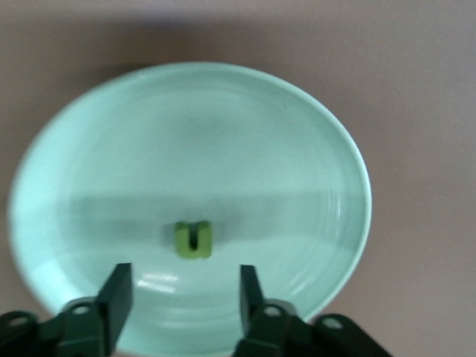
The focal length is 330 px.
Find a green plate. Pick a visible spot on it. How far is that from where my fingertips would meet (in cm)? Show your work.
Where the fingertips would meet: at (187, 282), depth ≈ 16.4 cm
Green plate: at (89, 154), depth ≈ 17.6 cm
Forward = object depth − fingertip depth = 17.6 − 16.4 = 1.2 cm
Right of the fingertips ≈ -5.4 cm
Down from the fingertips ≈ -6.4 cm
Total distance = √(forward² + right² + down²) = √(1.2² + (-5.4)² + (-6.4)²) = 8.5 cm
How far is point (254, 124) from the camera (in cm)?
17.8
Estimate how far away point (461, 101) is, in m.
0.19
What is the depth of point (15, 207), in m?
0.16
